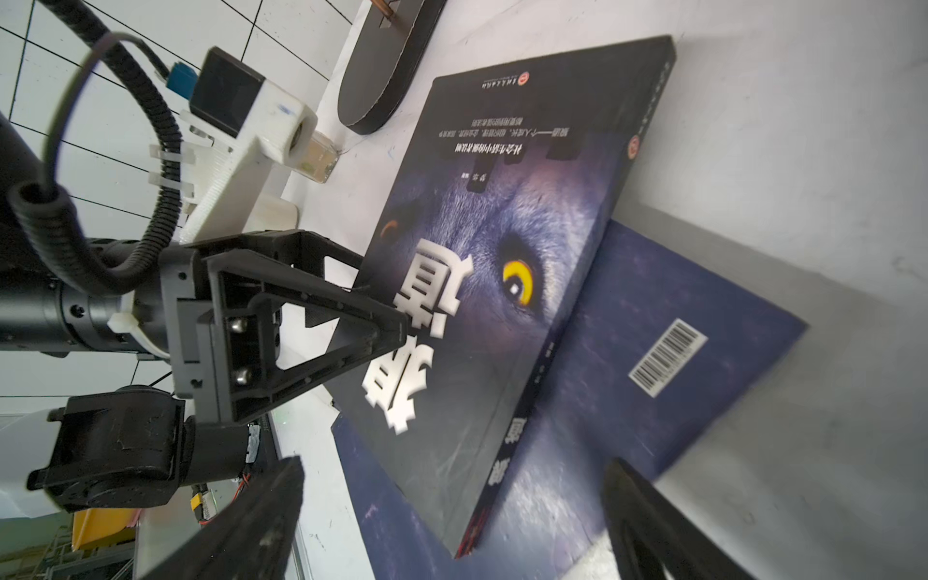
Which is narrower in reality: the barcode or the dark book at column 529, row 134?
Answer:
The barcode.
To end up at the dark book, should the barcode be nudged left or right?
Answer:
Left.
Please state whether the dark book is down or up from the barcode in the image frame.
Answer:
Up.
